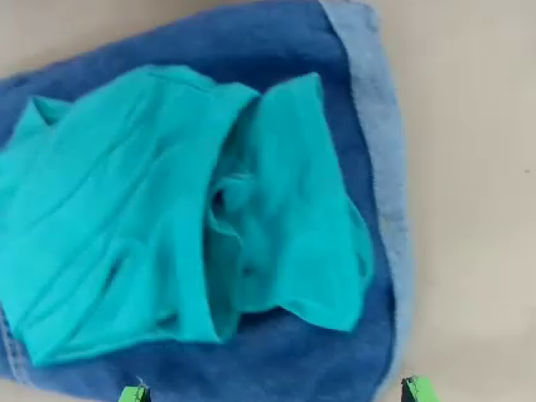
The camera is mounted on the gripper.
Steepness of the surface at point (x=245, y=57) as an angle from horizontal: 23°
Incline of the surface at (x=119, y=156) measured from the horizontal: 13°
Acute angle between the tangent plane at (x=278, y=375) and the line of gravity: 68°
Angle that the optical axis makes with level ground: 88°
